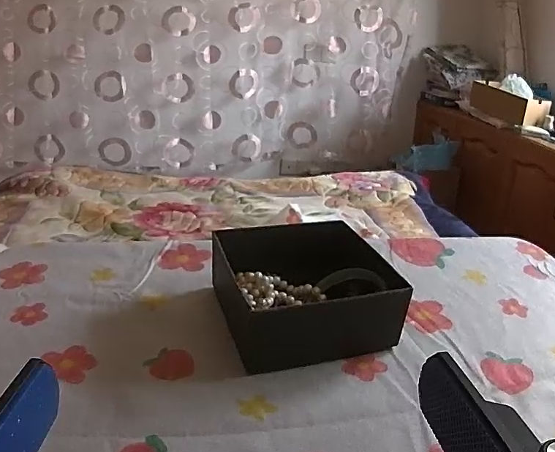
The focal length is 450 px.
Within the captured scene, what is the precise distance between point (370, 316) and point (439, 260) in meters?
0.212

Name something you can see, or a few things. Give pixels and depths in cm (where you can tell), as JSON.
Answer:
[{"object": "open black box", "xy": [314, 314], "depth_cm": 30.2}, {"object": "coiled pearl necklace", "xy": [278, 290]}, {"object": "floral quilt", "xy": [183, 204], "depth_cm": 130.2}, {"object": "dark bangle", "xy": [351, 283]}]

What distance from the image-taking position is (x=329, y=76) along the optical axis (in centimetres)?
215.8

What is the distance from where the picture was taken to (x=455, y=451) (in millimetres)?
90

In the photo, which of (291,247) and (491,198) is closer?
(291,247)

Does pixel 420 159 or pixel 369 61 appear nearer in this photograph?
pixel 420 159

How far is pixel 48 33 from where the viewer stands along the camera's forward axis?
176.0cm

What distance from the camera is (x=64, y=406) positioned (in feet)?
0.847

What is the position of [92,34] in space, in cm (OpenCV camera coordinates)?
(-83.7, -89.3, 181.9)

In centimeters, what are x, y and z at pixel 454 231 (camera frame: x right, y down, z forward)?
(52.6, 1.4, 126.5)

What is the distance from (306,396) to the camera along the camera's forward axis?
0.294 meters

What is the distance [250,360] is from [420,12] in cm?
234.0

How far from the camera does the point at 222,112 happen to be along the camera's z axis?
6.982 feet

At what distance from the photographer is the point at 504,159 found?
171.0cm

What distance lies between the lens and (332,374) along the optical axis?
316mm

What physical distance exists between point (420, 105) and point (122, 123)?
5.060 ft

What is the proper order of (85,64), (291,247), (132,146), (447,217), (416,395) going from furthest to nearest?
(132,146), (85,64), (447,217), (291,247), (416,395)

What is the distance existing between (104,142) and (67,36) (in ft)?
1.812
